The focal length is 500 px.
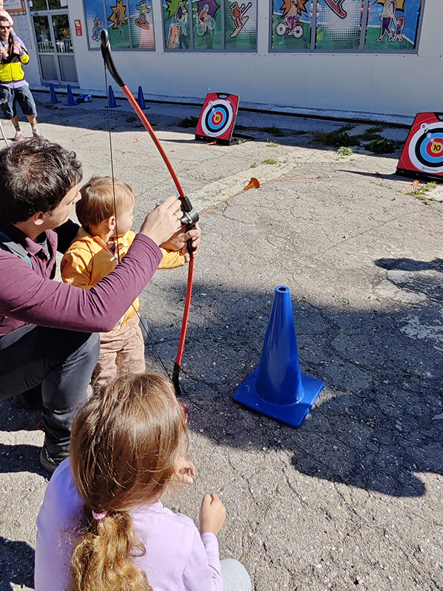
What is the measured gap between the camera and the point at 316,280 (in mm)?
3767

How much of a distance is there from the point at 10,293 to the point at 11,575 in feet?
3.44

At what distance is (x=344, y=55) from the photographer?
8.49 meters

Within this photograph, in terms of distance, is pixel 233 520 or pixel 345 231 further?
pixel 345 231

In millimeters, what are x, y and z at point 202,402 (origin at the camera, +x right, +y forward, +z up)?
(-105, 2702, -540)

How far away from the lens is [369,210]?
498cm

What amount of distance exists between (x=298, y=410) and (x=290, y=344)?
0.33m

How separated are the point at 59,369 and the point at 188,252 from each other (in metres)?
0.77

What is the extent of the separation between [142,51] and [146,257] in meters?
11.4

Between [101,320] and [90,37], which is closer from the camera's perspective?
[101,320]

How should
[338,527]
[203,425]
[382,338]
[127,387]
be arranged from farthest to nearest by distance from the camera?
[382,338] → [203,425] → [338,527] → [127,387]

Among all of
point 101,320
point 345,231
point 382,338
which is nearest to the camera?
point 101,320

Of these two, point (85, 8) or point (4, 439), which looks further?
point (85, 8)

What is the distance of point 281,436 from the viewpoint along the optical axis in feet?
8.23

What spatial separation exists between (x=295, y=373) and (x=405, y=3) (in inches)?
301

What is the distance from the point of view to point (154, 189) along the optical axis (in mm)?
5696

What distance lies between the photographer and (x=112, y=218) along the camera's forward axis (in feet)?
7.42

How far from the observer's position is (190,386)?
2809 millimetres

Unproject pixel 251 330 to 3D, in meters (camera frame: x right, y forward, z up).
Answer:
(0.18, 3.25, -0.20)

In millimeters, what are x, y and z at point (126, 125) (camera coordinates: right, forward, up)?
(-1839, 9263, 3317)

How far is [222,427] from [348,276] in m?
1.76

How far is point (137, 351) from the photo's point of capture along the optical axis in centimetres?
252

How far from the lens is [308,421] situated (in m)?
2.59
